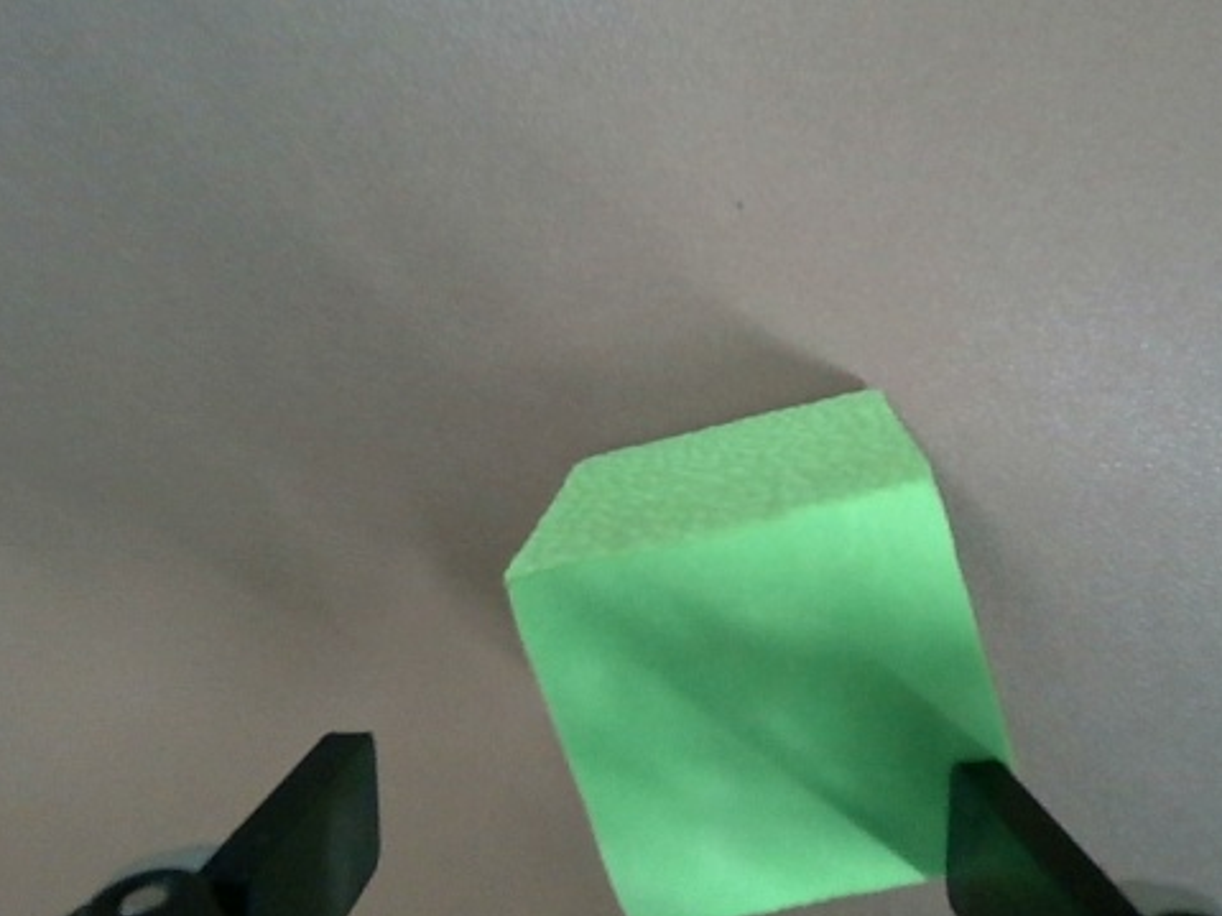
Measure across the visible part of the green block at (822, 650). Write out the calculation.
Actual size ≈ 5.8 cm
Opposite edges: (555, 724), (971, 610)
Apparent size = √((971 − 555)² + (724 − 610)²) = 431 px
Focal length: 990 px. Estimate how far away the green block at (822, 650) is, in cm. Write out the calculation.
Depth = focal length × actual size / apparent size = 990 × 5.8 / 431 = 13.3 cm
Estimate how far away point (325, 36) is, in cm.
18.2
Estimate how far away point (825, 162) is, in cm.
18.1
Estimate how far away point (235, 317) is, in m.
0.19
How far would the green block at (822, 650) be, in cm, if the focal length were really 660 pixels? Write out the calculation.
Depth = focal length × actual size / apparent size = 660 × 5.8 / 431 = 8.9 cm
